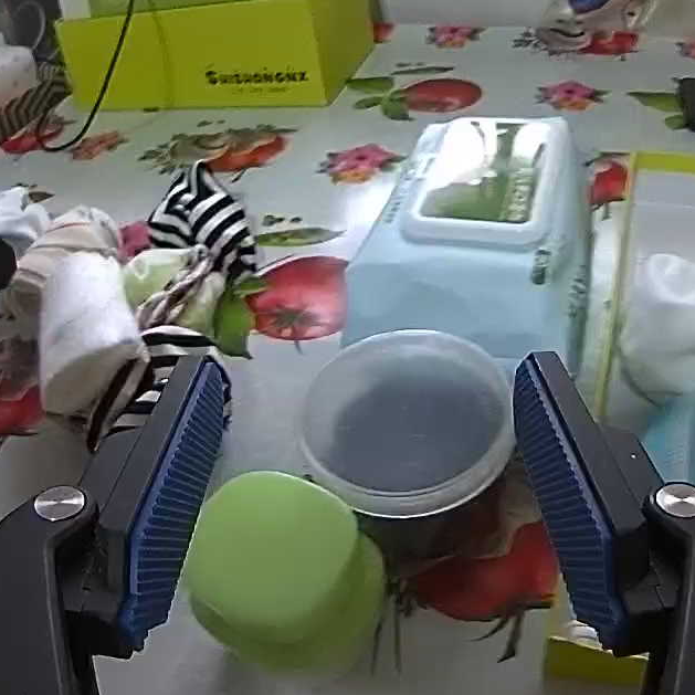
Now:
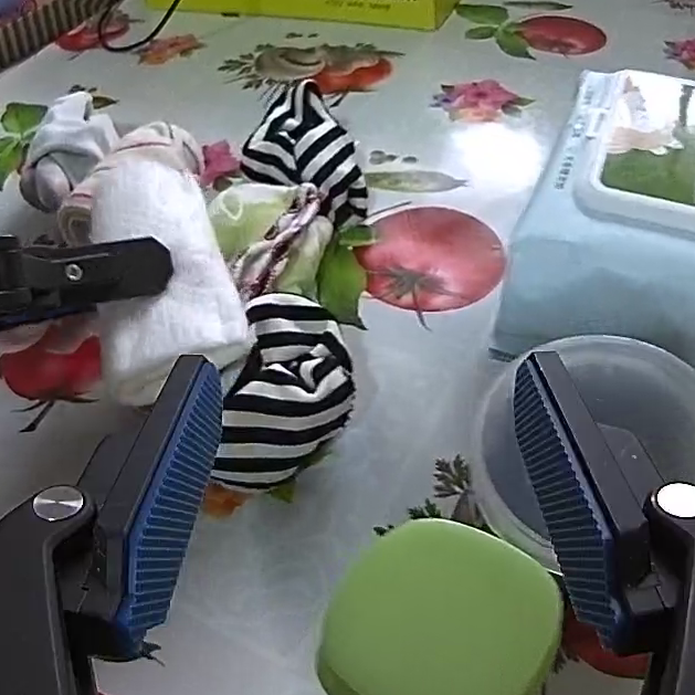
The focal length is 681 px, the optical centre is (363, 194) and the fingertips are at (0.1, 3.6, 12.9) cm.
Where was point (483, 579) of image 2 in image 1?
[293, 515]
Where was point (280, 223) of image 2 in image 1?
[175, 278]
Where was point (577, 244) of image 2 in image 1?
[400, 266]
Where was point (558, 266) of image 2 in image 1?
[384, 286]
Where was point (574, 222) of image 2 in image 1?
[398, 248]
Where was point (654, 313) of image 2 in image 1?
[469, 314]
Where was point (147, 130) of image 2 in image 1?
[71, 214]
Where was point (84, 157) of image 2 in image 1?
[22, 240]
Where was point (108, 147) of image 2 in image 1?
[41, 230]
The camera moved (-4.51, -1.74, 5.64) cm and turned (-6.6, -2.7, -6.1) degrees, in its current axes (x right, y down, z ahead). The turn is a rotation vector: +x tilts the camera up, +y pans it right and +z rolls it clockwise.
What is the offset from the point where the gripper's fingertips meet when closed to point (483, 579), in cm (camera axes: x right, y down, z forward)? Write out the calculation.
In image 1: (293, 515)
Lens distortion: too large to triangulate
Estimated depth ≈ 12.9 cm
Right of the camera ≈ 2.6 cm
Down from the camera ≈ 8.3 cm
Offset = (right, down, depth) − fingertips = (2.6, 8.3, 12.9) − (0.1, 3.6, 12.9) = (2.5, 4.7, 0.0) cm
Between the fingers? no
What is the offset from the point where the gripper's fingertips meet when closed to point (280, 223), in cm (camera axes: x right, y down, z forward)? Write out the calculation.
In image 1: (175, 278)
Lens distortion: too large to triangulate
Estimated depth ≈ 27.1 cm
Right of the camera = (x − centre x) × depth / focal length = (280 − 363) × 27.1 / 681 = -3.3 cm
Down from the camera = (y − centre y) × depth / focal length = (223 − 194) × 27.1 / 681 = 1.2 cm
Offset = (right, down, depth) − fingertips = (-3.3, 1.2, 27.1) − (0.1, 3.6, 12.9) = (-3.4, -2.4, 14.2) cm
Between the fingers? no
